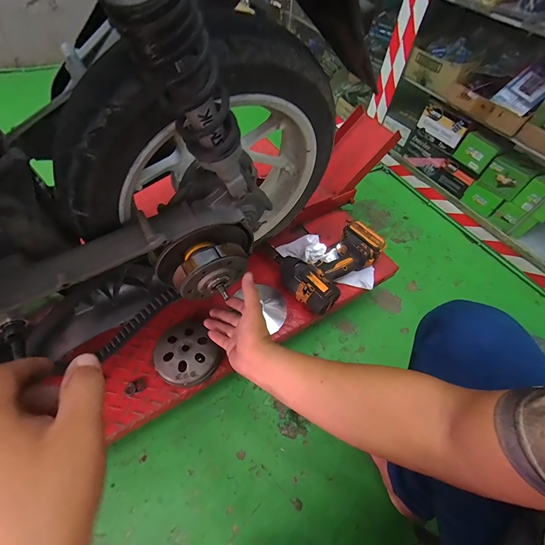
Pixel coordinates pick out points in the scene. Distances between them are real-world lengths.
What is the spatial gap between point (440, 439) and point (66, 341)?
1.824 ft

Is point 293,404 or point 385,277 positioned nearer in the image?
point 293,404

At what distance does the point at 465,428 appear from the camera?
29.1 cm

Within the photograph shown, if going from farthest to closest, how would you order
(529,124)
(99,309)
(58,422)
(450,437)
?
(529,124)
(99,309)
(450,437)
(58,422)

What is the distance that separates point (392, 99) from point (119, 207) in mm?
1200

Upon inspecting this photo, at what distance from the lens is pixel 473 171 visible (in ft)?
3.149

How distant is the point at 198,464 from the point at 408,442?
499mm

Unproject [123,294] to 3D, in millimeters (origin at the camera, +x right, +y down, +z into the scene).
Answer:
(-265, 39, 515)

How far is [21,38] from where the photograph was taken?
54.40 inches

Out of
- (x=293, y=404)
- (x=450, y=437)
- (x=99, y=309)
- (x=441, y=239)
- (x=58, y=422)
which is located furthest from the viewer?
(x=441, y=239)

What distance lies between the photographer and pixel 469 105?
0.887 metres

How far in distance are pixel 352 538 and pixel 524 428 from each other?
0.533m

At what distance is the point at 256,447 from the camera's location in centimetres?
65.5

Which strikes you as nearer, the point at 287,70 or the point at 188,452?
the point at 287,70

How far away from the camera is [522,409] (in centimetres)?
23.9

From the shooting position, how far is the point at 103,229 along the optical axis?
0.437 metres

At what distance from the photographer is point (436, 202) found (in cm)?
111.4

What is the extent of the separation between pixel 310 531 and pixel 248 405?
0.872 feet

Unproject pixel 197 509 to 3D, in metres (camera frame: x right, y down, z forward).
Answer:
(-0.152, 0.482, 0.587)

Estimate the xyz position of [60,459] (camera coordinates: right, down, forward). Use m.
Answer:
(-0.114, 0.100, 0.155)

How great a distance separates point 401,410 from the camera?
1.061 feet

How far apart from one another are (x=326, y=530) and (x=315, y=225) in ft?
2.316
